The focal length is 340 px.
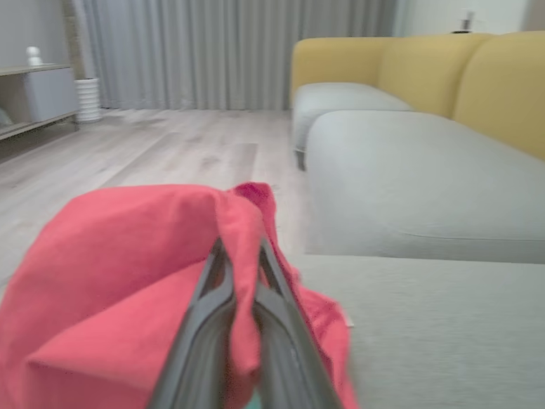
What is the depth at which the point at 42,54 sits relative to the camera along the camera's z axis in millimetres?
2685

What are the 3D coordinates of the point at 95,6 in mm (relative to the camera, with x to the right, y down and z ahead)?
(-1771, -1986, 3309)

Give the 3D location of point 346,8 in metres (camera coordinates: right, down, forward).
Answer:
(0.693, -1.848, 3.353)

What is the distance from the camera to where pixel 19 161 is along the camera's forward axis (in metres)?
1.943

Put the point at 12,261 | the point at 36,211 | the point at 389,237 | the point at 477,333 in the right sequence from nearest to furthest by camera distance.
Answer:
the point at 477,333, the point at 389,237, the point at 12,261, the point at 36,211

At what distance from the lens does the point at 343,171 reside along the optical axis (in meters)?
0.899

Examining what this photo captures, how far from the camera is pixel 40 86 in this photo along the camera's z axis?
2189 mm

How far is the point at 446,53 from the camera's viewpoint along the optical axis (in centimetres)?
164.5

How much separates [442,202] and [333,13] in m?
3.278

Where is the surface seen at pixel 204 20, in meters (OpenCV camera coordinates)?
(-0.678, -1.821, 3.385)

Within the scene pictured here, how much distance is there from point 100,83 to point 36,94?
5.172 ft

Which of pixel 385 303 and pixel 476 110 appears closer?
pixel 385 303

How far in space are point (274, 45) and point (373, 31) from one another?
3.113 ft

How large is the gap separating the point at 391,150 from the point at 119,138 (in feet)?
7.153

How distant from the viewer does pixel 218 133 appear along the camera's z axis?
2673mm

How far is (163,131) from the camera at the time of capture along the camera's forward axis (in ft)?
8.848

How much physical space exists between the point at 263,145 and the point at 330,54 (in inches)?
39.81

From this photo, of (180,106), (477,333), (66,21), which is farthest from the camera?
(180,106)

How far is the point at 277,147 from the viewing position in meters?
2.346

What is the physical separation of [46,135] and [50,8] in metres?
1.143

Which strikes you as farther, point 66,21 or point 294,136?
point 66,21

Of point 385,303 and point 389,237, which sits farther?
point 389,237

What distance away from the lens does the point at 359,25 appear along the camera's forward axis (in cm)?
341.3
